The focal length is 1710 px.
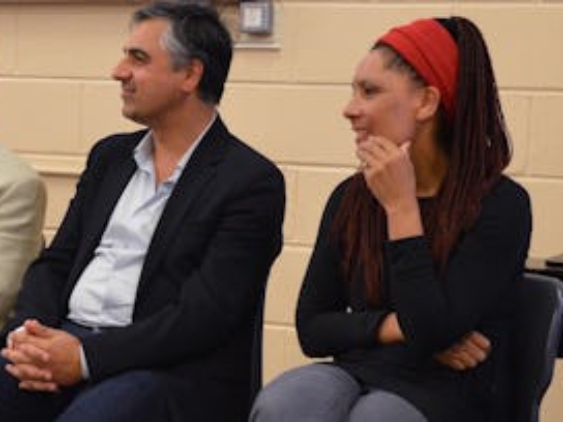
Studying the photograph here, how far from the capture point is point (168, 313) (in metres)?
2.89

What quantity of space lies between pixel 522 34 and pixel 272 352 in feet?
3.38

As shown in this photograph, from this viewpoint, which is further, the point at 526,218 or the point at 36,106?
the point at 36,106

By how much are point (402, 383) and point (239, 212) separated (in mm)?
475

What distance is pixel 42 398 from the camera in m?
2.95

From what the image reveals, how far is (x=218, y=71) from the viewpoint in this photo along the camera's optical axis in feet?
10.3

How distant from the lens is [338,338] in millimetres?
2722

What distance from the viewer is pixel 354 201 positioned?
9.27 ft

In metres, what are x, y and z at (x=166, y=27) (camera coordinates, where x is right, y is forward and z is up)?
(-0.21, 3.11, 0.33)

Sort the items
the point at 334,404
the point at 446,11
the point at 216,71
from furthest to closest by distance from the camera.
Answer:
the point at 446,11, the point at 216,71, the point at 334,404

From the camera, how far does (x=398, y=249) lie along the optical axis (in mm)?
2626

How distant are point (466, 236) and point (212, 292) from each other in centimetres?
47

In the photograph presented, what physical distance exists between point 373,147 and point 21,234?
882mm

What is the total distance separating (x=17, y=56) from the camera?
4.45 meters

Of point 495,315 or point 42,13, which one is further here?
point 42,13

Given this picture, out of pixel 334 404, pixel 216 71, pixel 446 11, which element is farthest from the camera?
pixel 446 11

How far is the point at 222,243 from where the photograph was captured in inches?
115

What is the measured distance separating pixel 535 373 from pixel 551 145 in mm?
1346

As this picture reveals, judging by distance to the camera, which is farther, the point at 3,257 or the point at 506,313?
the point at 3,257

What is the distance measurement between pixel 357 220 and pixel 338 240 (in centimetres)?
5

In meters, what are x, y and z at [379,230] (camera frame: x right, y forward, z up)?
(0.16, 2.77, -0.03)

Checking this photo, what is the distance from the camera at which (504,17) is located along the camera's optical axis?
3938 mm

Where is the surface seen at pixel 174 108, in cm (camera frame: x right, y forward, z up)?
(-19, 308, 19)
